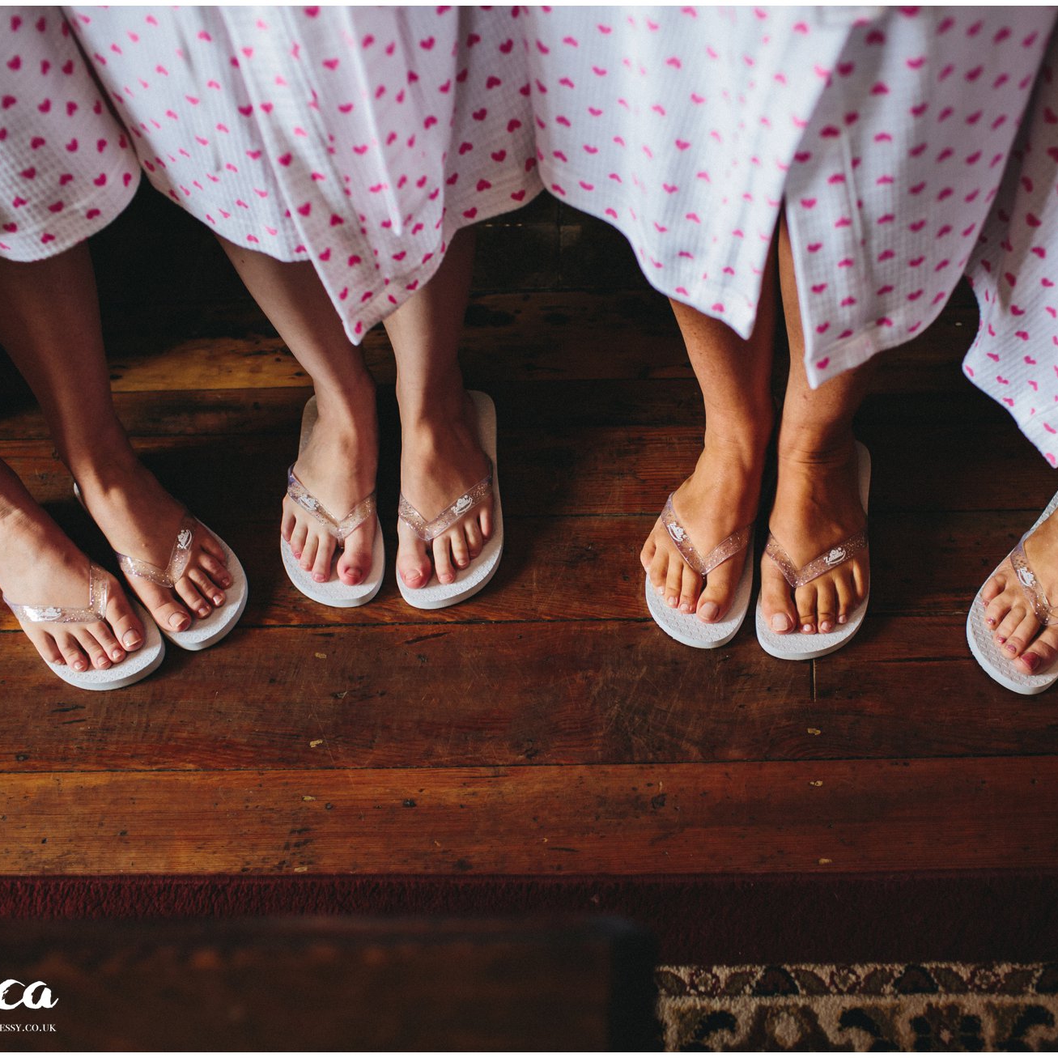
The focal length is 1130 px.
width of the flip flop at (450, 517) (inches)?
4.1 inches
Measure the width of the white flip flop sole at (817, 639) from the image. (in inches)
3.8 inches
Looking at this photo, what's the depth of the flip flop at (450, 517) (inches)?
41.6 inches
